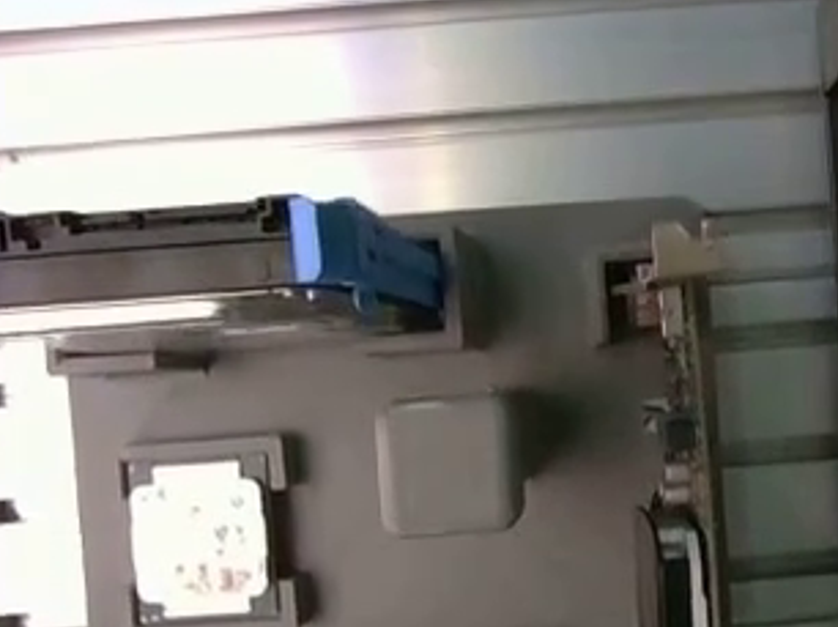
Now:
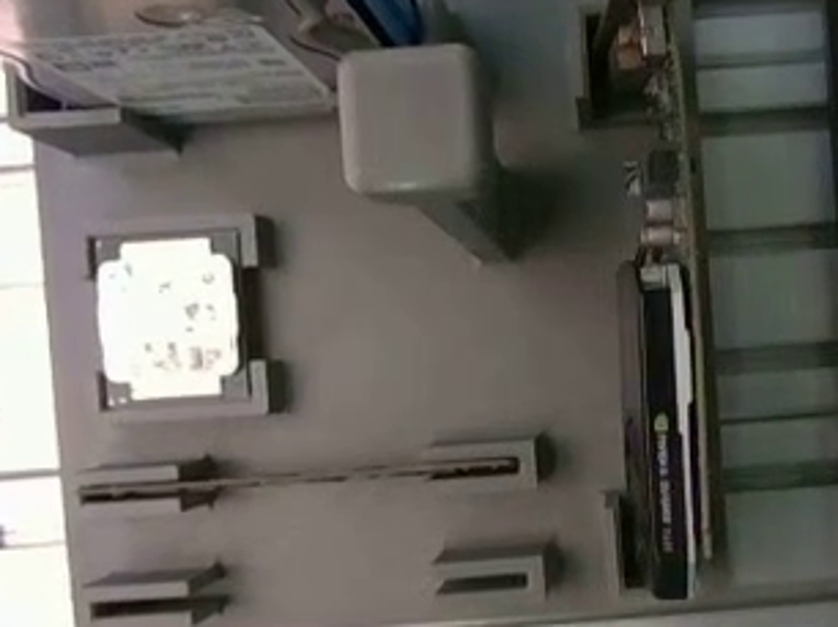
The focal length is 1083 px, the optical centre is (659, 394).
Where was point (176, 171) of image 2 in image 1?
[204, 388]
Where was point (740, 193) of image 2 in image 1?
[751, 396]
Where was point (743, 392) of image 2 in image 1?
[756, 597]
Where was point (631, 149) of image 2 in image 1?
[647, 377]
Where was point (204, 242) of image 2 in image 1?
[233, 466]
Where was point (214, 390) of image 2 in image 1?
[244, 609]
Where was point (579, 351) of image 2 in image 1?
[596, 564]
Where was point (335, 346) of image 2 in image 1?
[360, 559]
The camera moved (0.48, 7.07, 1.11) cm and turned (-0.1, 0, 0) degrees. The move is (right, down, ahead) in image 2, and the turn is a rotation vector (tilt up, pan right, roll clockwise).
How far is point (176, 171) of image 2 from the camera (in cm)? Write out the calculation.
Same point in image 1: (204, 388)
Lens distortion: small
Corrected for the turn = (204, 388) rotated by (0.1, 0, 0) degrees = (204, 386)
Parallax in y = 386 - 171 = 215 px
Pixels from centre = 386 - 394 = -8 px
Depth = (focal length * move down - pixels from centre * move ahead) / parallax = (1083 * 7.07 - (-8) * 1.11) / 215 = (7656.81 - (-8.88)) / 215 = 7665.69 / 215 = 35.7 cm
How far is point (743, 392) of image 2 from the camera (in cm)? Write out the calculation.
Same point in image 1: (756, 597)
Lens distortion: small
Corrected for the turn = (756, 597) rotated by (0.1, 0, 0) degrees = (756, 595)
Parallax in y = 595 - 392 = 203 px
Pixels from centre = 595 - 394 = 201 px
Depth = (focal length * move down - pixels from centre * move ahead) / parallax = (1083 * 7.07 - 201 * 1.11) / 203 = (7656.81 - 223.11) / 203 = 7433.7 / 203 = 36.6 cm
